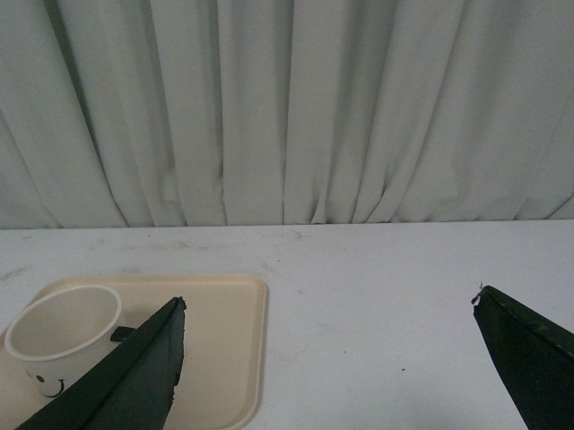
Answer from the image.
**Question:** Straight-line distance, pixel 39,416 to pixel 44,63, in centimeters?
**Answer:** About 54.0 centimeters

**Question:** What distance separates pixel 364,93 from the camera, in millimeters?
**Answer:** About 507 millimeters

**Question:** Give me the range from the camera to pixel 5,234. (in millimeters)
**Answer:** About 632 millimeters

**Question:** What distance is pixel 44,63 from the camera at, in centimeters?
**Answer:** About 46.1 centimeters

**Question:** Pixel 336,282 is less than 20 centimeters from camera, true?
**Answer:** Nope

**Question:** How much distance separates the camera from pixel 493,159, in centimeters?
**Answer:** About 55.6 centimeters

